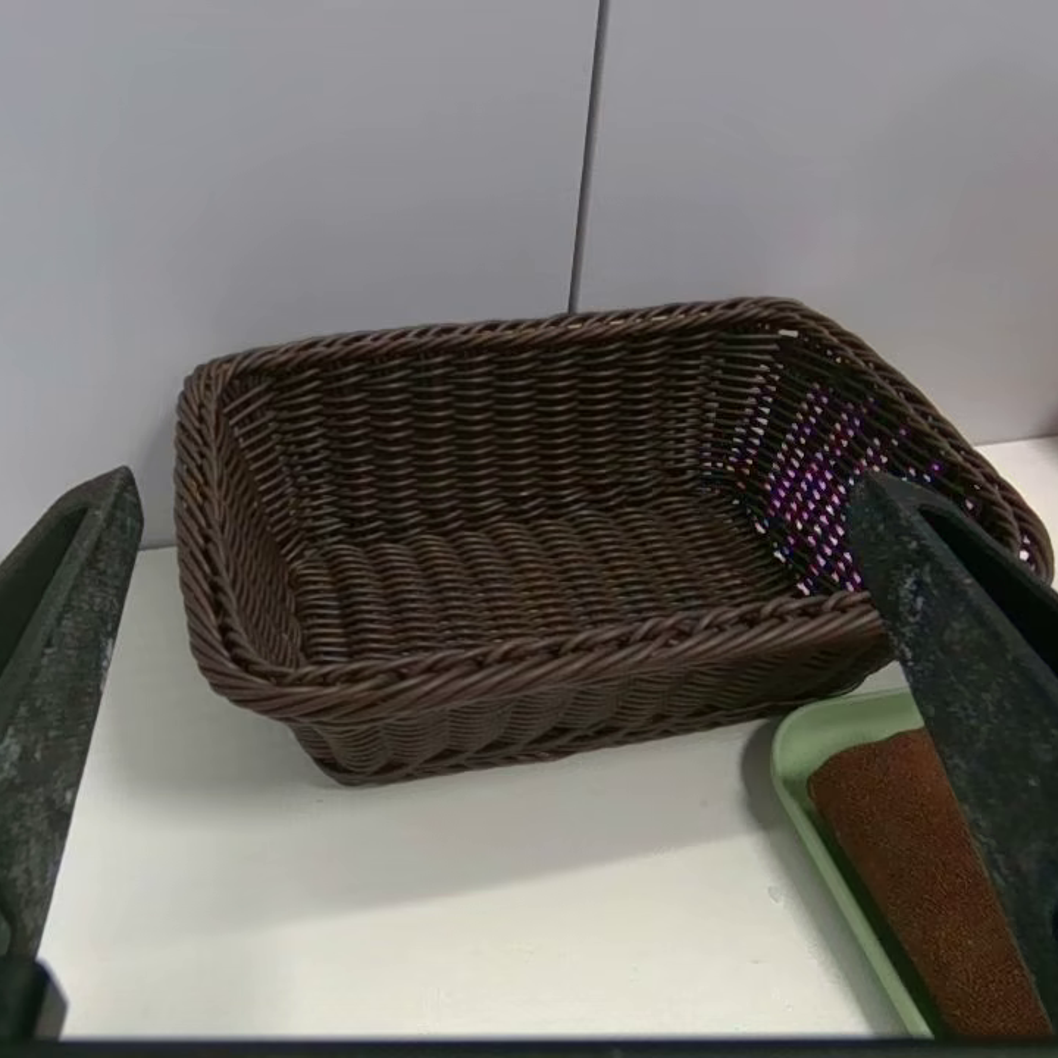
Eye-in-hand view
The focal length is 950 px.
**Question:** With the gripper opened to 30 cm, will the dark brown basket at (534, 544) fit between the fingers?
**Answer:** Yes.

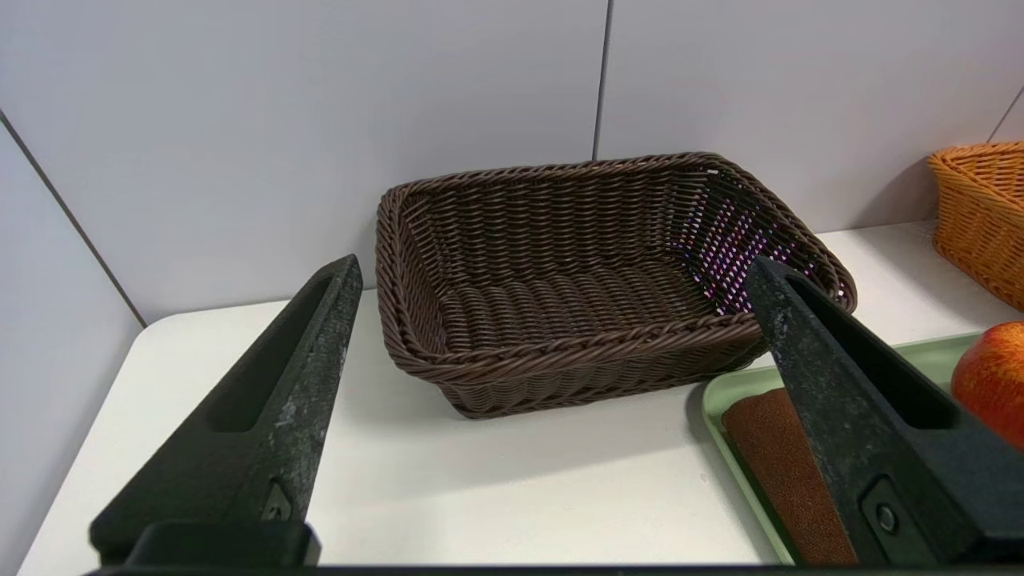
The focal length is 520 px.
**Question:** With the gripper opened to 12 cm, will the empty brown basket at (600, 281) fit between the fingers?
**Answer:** No.

